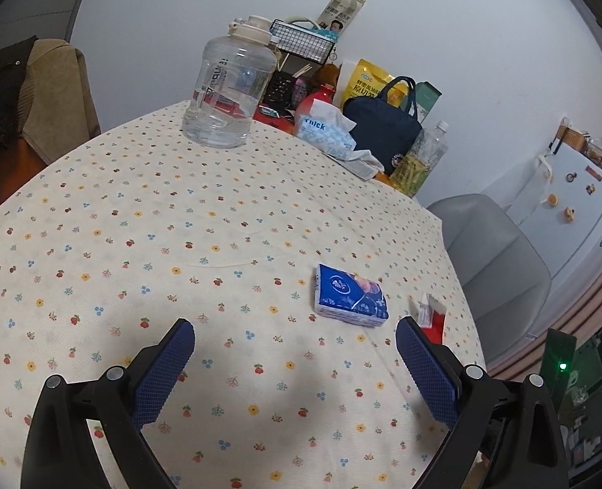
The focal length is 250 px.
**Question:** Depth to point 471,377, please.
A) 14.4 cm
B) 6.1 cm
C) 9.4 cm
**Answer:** B)

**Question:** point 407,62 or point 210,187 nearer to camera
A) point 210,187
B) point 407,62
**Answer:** A)

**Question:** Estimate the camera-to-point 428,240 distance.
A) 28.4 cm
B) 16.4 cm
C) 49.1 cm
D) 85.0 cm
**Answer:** C)

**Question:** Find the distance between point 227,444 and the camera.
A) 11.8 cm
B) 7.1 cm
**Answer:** A)

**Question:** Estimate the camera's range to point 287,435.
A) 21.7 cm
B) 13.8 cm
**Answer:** B)

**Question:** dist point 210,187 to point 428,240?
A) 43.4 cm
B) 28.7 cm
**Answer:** A)

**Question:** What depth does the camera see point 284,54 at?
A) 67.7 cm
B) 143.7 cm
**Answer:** A)

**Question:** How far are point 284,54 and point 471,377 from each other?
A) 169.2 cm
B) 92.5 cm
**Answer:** B)

